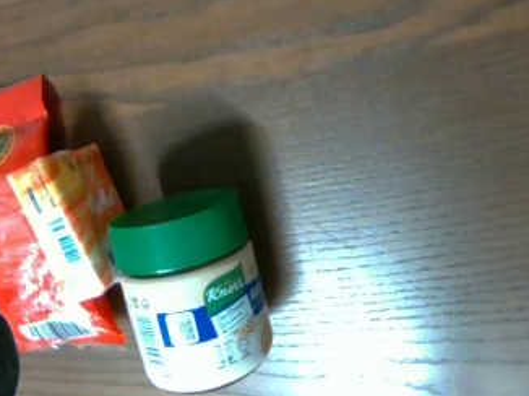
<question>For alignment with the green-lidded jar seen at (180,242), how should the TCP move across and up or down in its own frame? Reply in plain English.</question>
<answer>You'd move 3.9 centimetres left and 6.0 centimetres down.</answer>
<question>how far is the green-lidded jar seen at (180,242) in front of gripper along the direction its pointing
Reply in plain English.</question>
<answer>12.3 centimetres.</answer>
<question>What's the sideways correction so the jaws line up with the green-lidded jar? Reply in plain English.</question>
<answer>It's 3.9 centimetres left.</answer>
